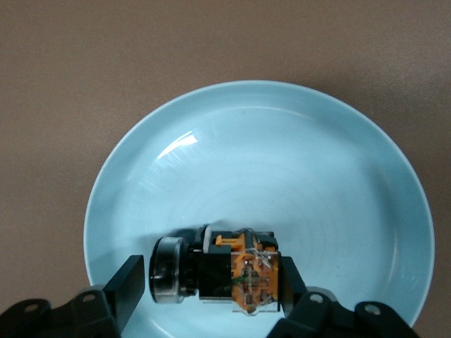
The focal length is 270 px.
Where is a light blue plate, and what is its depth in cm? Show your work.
Position in the image: (262, 155)
Endpoints: (100, 172), (429, 214)
Apparent size = √((429 - 100)² + (214 - 172)²) = 332 px
Actual size ≈ 16.9 cm
Depth = focal length × actual size / apparent size = 270 × 16.9 / 332 = 13.7 cm
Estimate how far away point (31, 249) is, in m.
0.178
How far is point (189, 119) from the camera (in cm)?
14.3
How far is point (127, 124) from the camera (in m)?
0.159
